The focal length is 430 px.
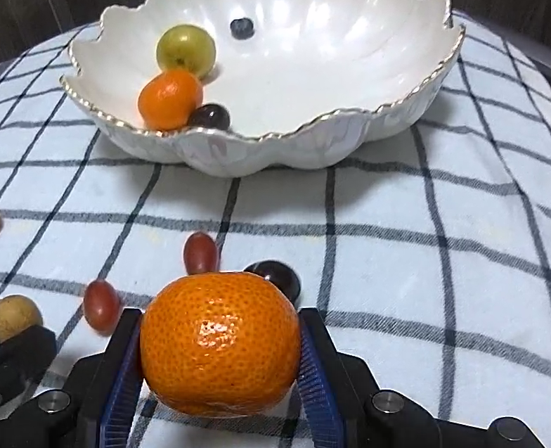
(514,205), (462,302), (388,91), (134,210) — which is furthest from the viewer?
(388,91)

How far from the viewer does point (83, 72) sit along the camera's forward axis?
0.907 feet

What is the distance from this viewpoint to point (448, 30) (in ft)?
0.834

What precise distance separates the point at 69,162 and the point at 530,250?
1.022 feet

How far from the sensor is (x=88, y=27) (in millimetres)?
472

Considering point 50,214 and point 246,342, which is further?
point 50,214

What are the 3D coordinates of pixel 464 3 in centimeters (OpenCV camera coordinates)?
(27.1, -29.6, 50.2)

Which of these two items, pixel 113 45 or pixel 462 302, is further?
pixel 113 45

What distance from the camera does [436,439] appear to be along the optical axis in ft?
0.230

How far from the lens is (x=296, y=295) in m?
0.193

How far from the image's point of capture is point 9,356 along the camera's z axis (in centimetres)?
12.3

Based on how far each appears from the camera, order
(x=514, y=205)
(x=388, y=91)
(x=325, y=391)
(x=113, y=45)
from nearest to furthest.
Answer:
(x=325, y=391), (x=514, y=205), (x=388, y=91), (x=113, y=45)

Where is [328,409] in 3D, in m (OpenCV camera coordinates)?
(0.012, 0.038, 0.082)

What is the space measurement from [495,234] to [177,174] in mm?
198

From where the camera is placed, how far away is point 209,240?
22.1 cm

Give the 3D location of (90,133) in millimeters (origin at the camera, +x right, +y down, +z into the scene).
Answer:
(-148, -73, 320)

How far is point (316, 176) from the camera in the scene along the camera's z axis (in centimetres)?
26.3

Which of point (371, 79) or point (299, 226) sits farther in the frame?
point (371, 79)

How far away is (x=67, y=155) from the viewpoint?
0.991ft

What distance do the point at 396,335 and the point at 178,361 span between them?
121 millimetres

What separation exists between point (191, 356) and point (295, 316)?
0.095ft

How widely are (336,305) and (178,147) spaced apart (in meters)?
0.108

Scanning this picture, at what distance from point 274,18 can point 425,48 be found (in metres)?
0.161
